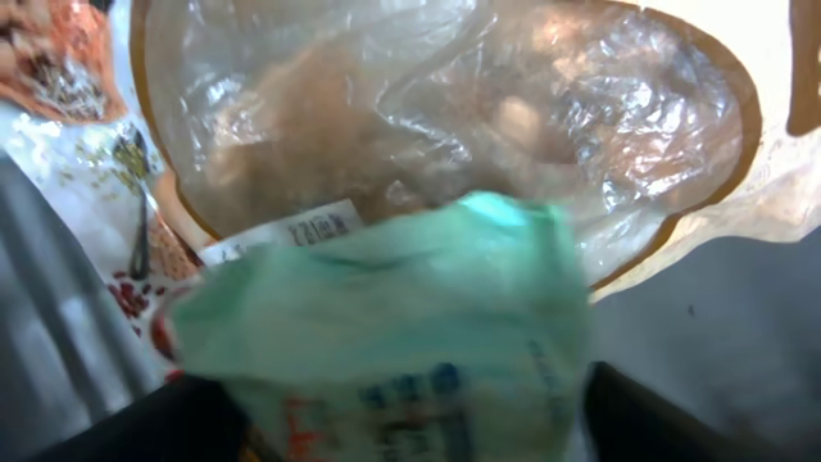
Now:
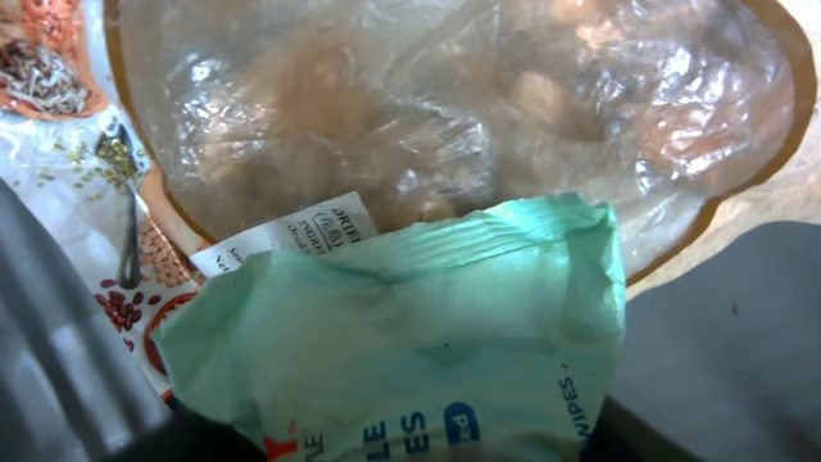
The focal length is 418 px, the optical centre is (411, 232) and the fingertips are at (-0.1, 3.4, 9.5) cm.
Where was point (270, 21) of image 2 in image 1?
[280, 49]
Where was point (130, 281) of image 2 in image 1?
[139, 273]
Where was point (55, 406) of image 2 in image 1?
[62, 371]
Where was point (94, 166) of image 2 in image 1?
[109, 167]
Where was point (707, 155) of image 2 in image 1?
[666, 179]
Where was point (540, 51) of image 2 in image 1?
[519, 83]
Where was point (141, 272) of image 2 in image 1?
[150, 266]
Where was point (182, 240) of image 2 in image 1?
[191, 237]
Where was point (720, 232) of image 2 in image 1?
[679, 244]
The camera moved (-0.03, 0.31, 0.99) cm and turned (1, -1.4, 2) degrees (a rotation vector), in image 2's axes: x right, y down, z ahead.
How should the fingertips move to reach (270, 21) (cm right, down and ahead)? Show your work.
Same point in image 1: (280, 49)
Lens distortion: small
Without the rotation = (280, 49) rotated by (-1, 1.4, -2) degrees = (286, 63)
Shift in y = 63 - 21 = 42 px
Pixels from centre = 63 - 232 = -169 px
Depth = (focal length * move down - pixels from centre * move ahead) / shift = (418 * 0.31 - (-169) * 0.99) / 42 = (129.58 - (-167.31)) / 42 = 296.89 / 42 = 7.1 cm
Right of the camera = (x - centre x) * depth / focal length = (270 - 411) * 7.1 / 418 = -2.4 cm
Down from the camera = (y - centre y) * depth / focal length = (21 - 232) * 7.1 / 418 = -3.6 cm
From the fingertips = (right, down, depth) - fingertips = (-2.4, -3.6, 7.1) - (-0.1, 3.4, 9.5) = (-2.3, -7.0, -2.4) cm
Between the fingers? no
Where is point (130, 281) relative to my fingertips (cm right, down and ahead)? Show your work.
Same point in image 1: (139, 273)
Lens distortion: small
Without the rotation = (139, 273) rotated by (-1, 1.4, -2) degrees = (154, 289)
Shift in x = 154 - 130 = 24 px
Pixels from centre = 154 - 411 = -257 px
Depth = (focal length * move right - pixels from centre * move ahead) / shift = (418 * (-0.03) - (-257) * 0.99) / 24 = (-12.54 - (-254.43)) / 24 = 241.89 / 24 = 10.1 cm
Right of the camera = (x - centre x) * depth / focal length = (130 - 411) * 10.1 / 418 = -6.8 cm
Down from the camera = (y - centre y) * depth / focal length = (281 - 232) * 10.1 / 418 = 1.2 cm
From the fingertips = (right, down, depth) - fingertips = (-6.8, 1.2, 10.1) - (-0.1, 3.4, 9.5) = (-6.7, -2.2, 0.6) cm
Between the fingers? no
